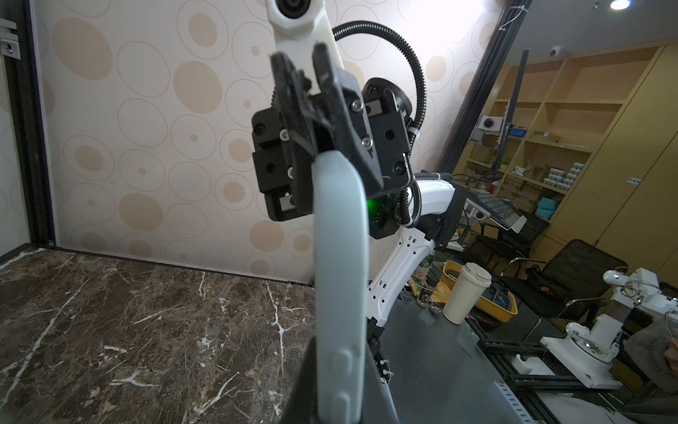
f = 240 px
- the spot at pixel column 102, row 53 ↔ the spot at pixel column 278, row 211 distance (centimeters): 66.1
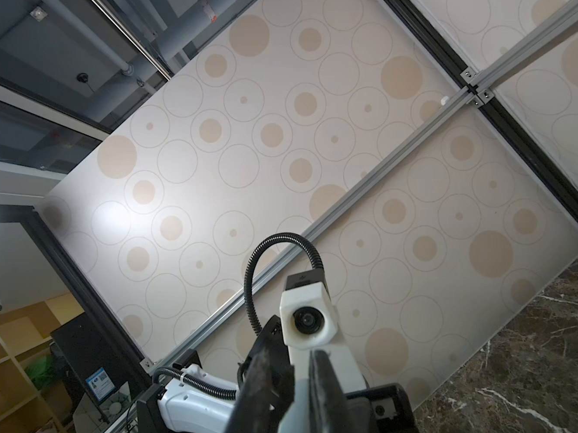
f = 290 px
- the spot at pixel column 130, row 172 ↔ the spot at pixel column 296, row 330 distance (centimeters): 70.4
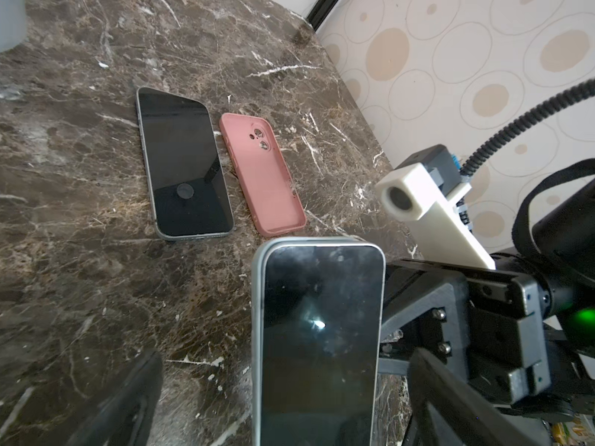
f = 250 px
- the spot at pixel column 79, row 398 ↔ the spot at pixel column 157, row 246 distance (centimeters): 9.8
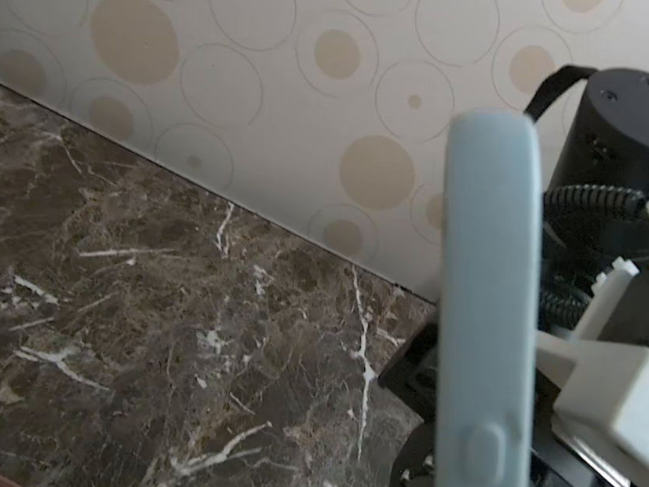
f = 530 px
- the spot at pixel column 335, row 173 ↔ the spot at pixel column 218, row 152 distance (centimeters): 15.9
